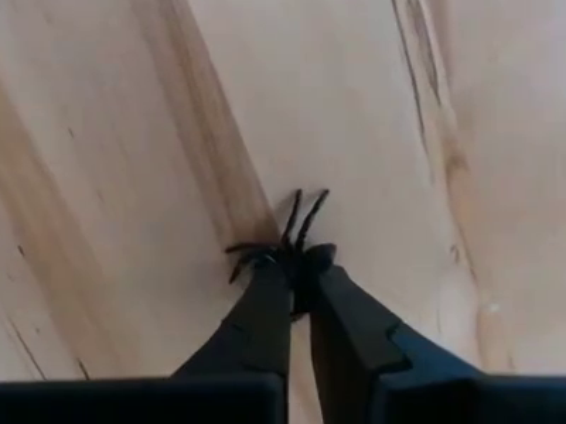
Distance from the black spider at 283,245 to the spot at 111,102?
4.5 centimetres

From this vantage point, how far off is the spot at 50,321?
10.5 centimetres

i need the depth for the spot at 111,102
8.7 centimetres

Say the depth of the spot at 171,181.
9.3 centimetres

Tell me how far it is between the spot at 171,181 and the spot at 133,109.
1.6 centimetres

How far does the camera sit from the spot at 450,281?
10.4 centimetres

Where along the depth axis is the black spider at 283,245, counting from the camera?
9.9 centimetres

